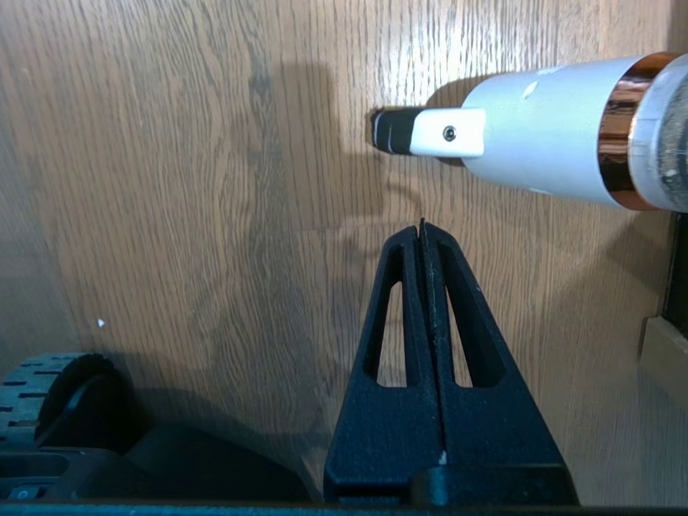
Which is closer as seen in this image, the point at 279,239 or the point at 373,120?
the point at 373,120

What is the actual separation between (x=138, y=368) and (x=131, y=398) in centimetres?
4.3

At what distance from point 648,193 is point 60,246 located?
1.672 feet

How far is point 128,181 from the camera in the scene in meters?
0.452

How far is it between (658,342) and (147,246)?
52.4 cm

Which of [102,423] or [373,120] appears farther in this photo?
[102,423]

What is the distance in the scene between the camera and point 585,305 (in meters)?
0.460

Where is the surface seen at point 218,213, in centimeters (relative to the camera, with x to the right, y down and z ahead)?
(-12.2, -4.3, 45.5)

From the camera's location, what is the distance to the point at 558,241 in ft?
1.442

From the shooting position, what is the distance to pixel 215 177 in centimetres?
44.4

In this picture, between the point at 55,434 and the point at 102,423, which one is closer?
the point at 55,434

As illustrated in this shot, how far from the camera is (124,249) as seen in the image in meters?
0.475

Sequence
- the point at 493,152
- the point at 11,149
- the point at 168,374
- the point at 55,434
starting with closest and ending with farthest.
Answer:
the point at 493,152
the point at 55,434
the point at 11,149
the point at 168,374

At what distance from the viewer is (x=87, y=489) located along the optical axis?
31.9 cm

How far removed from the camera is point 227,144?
43.3 centimetres

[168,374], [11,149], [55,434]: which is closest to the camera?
[55,434]

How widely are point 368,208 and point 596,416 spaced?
360mm

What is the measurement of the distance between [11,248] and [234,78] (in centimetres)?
29.0

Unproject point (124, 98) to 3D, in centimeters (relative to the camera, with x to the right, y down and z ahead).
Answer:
(-19.8, -14.4, 42.7)

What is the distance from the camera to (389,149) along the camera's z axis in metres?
0.340

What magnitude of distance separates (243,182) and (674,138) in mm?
355

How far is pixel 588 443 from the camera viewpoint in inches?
20.39

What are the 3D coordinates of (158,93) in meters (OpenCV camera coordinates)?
(-0.167, -0.148, 0.423)
